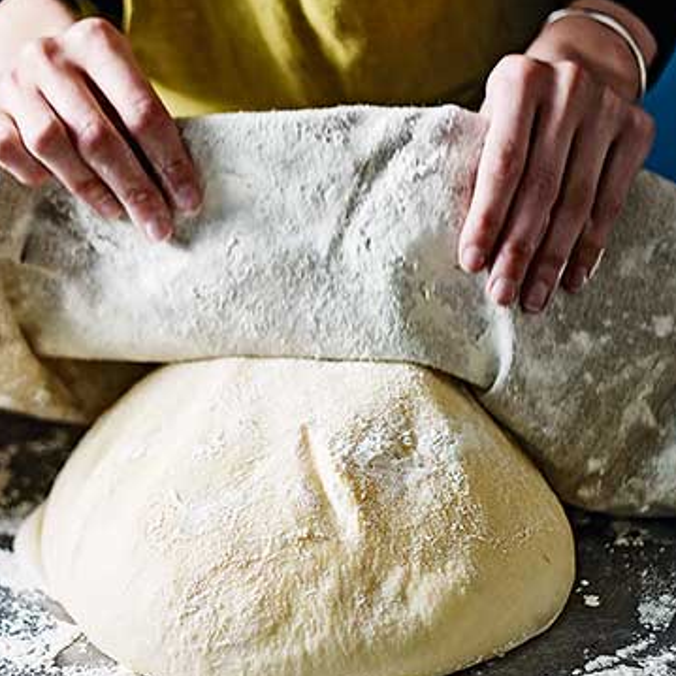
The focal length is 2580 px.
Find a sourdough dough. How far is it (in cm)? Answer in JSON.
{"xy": [300, 531], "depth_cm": 127.4}
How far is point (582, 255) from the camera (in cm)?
134.1
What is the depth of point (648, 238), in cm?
137.3
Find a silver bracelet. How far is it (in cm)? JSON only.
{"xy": [614, 29], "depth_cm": 140.7}
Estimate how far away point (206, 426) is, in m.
1.334
